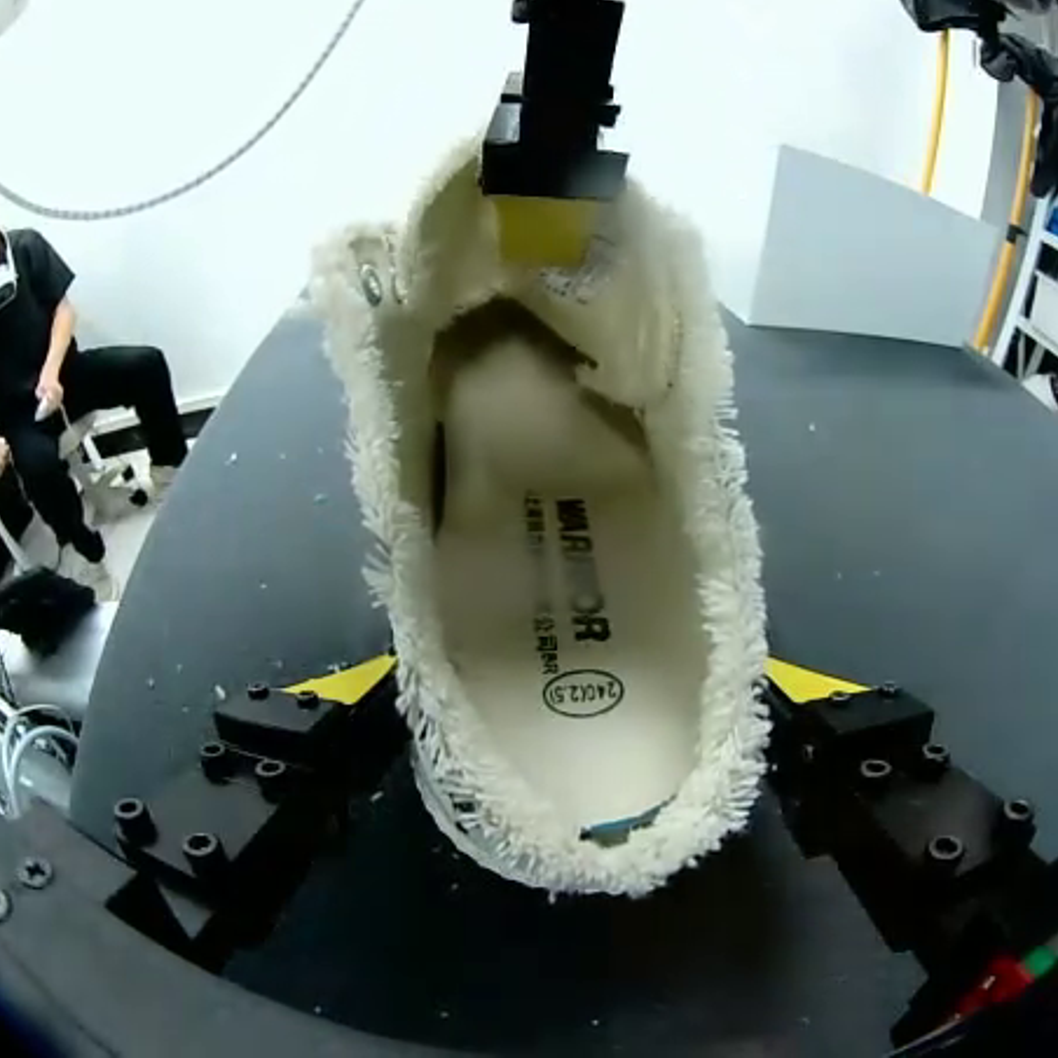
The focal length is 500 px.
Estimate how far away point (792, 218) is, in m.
0.288
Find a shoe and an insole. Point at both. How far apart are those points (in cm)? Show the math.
Shoe: pixel (546, 459), depth: about 14.0 cm
Insole: pixel (562, 553), depth: about 12.8 cm
Difference across the image: about 2.6 cm
Depth difference = 14.0 - 12.8 = 1.2 cm
Total distance = sqrt(difference across the image^2 + depth difference^2) = sqrt(2.6^2 + 1.2^2) = 2.9 cm
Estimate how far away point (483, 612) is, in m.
0.117
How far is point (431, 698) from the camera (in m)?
0.077
